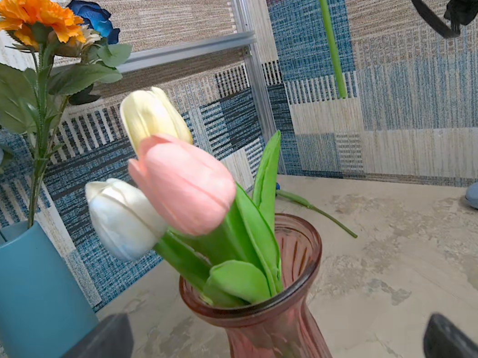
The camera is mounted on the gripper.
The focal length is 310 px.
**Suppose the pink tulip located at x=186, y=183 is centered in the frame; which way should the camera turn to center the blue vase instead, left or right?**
left

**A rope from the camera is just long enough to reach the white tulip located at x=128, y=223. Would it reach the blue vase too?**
no

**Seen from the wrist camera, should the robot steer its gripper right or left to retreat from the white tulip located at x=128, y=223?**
right

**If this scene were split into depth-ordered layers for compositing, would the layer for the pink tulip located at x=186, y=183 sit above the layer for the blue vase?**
yes

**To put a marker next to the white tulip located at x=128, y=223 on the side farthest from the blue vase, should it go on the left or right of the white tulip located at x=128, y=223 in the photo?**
right

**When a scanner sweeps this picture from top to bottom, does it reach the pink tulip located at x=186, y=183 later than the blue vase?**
no

